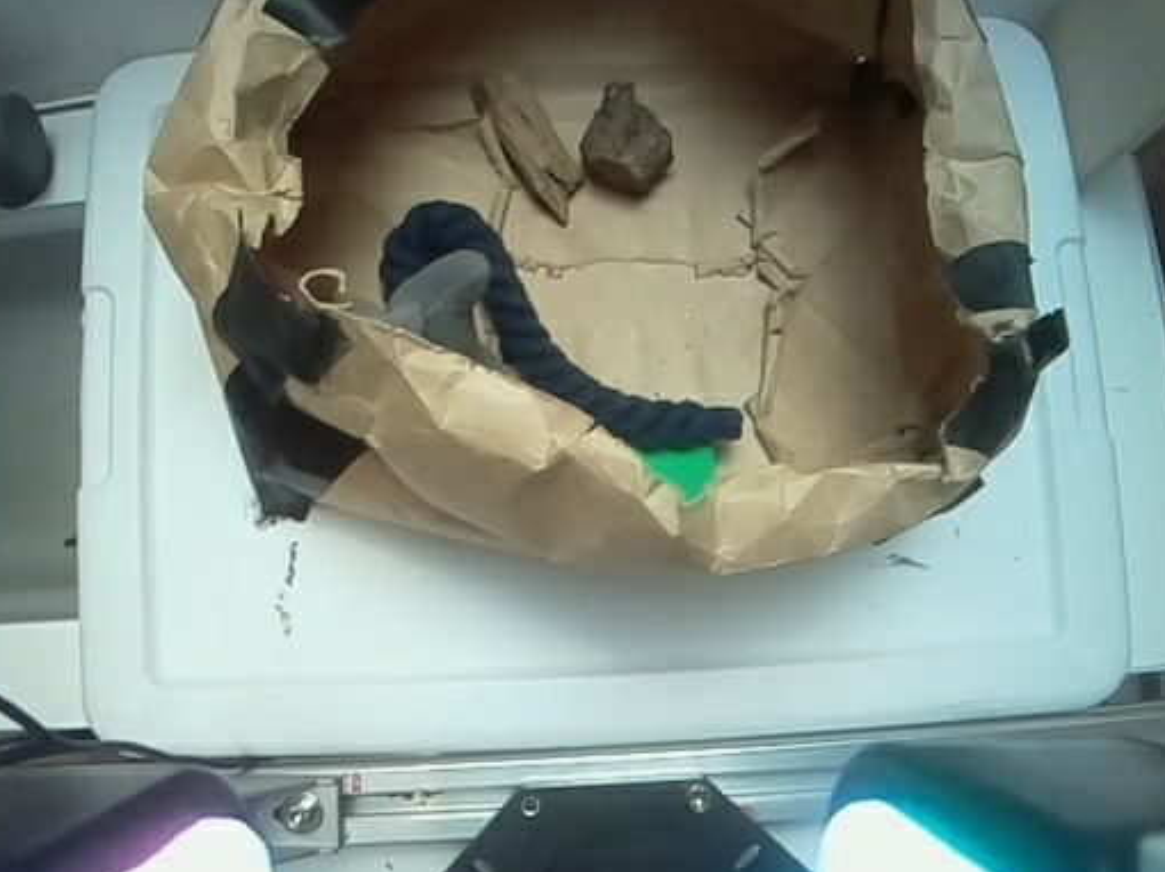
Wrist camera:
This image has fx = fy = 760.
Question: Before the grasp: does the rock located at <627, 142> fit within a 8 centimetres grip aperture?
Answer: Yes

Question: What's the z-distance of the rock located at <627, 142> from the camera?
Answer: I'd estimate 11 inches.

